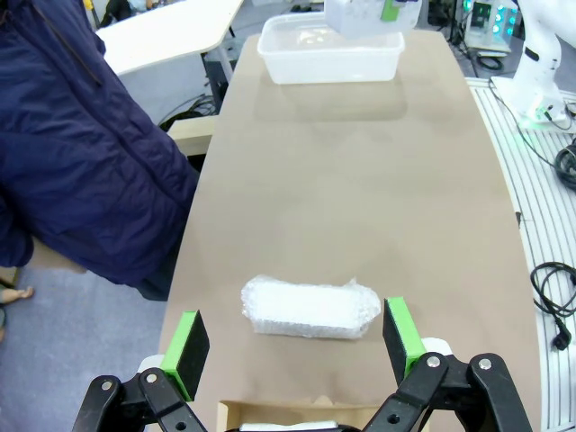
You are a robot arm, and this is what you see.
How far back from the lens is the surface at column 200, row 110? about 213.8 centimetres
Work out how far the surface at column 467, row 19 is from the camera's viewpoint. about 199.9 centimetres
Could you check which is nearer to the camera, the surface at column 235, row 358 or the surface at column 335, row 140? the surface at column 235, row 358
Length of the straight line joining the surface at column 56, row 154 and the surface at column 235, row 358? about 41.6 centimetres
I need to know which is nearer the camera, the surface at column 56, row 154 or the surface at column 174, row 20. the surface at column 56, row 154
